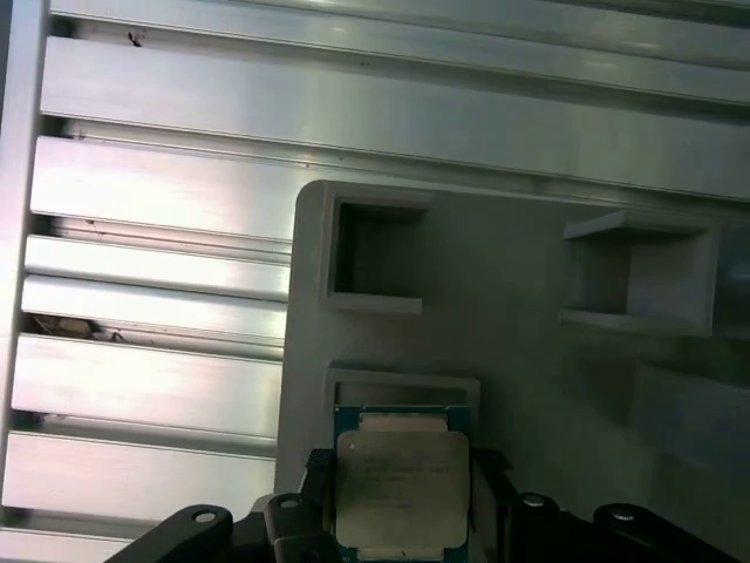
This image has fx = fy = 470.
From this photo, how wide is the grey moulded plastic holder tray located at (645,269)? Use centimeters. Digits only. 4.8
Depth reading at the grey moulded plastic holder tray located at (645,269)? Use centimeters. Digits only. 17.3
